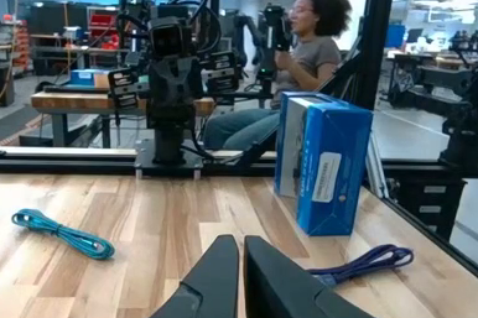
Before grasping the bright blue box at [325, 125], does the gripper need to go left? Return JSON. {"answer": false}
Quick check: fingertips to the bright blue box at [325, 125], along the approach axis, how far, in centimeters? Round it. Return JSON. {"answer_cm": 40}
